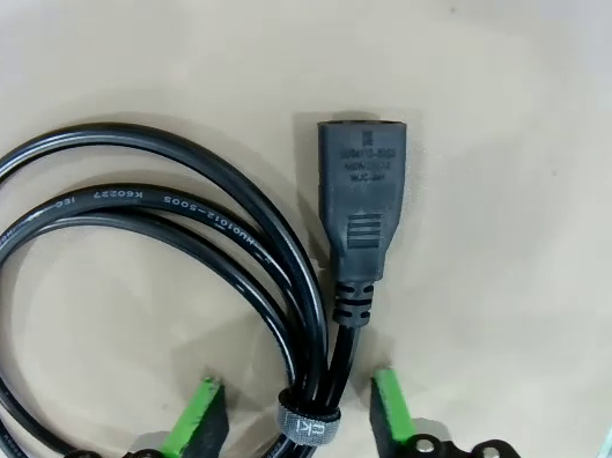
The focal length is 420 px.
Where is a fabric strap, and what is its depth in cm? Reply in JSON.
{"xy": [308, 422], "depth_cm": 13.1}
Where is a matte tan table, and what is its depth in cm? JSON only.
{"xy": [531, 231], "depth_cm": 13.4}
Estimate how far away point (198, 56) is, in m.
0.102
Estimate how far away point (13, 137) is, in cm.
10.3
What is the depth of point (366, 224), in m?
0.111
